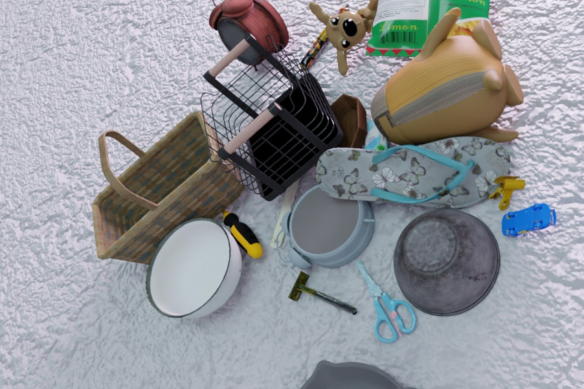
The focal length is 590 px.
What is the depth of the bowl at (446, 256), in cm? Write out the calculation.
Edges: (446, 208), (446, 316)
Physical size across the view ≈ 13.9 cm
Size in pixels = 316 - 208 = 108 px
Depth = focal length × physical size / size in pixels = 590 × 13.9 / 108 = 75.9 cm
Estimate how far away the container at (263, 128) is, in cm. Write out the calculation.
Edges: (219, 62), (310, 169)
Physical size across the view ≈ 21.9 cm
Size in pixels = √((310 - 219)² + (169 - 62)²) = 140 px
Depth = focal length × physical size / size in pixels = 590 × 21.9 / 140 = 92.3 cm
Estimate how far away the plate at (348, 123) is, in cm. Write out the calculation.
Edges: (345, 94), (356, 147)
Physical size across the view ≈ 8.5 cm
Size in pixels = √((356 - 345)² + (147 - 94)²) = 54 px
Depth = focal length × physical size / size in pixels = 590 × 8.5 / 54 = 92.9 cm
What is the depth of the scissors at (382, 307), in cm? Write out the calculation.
Edges: (361, 261), (382, 342)
Physical size across the view ≈ 11.4 cm
Size in pixels = √((382 - 361)² + (342 - 261)²) = 84 px
Depth = focal length × physical size / size in pixels = 590 × 11.4 / 84 = 80.1 cm
